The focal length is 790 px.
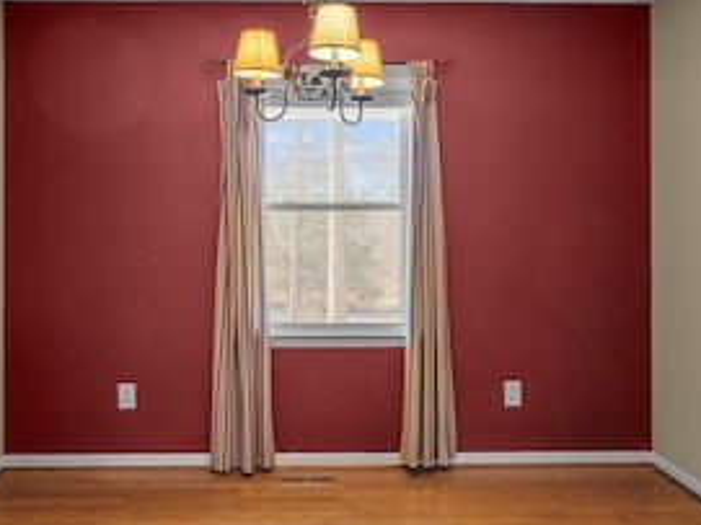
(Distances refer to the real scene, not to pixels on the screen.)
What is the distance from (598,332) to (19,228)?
3.22 metres

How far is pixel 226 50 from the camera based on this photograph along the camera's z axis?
4.27 m

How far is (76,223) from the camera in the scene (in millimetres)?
4268

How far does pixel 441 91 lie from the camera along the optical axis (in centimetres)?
431

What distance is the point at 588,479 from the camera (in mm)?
4105

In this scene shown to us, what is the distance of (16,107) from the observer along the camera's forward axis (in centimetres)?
423

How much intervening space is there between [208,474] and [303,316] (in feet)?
3.23

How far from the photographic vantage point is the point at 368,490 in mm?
3932

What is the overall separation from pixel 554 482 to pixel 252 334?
1.74m

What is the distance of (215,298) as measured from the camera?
14.0 feet

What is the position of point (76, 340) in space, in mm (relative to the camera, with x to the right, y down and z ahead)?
(-1495, 417, 4295)

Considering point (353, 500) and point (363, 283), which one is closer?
point (353, 500)

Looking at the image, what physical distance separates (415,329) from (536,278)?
743 millimetres

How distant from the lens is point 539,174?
434cm

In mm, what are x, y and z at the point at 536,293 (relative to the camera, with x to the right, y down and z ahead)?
(1026, 166, 4368)

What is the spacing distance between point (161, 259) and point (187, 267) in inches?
5.8

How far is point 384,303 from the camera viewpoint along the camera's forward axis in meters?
4.46

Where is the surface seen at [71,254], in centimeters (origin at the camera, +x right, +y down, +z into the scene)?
(-152, -5, 428)

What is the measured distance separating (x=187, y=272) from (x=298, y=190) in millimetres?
764
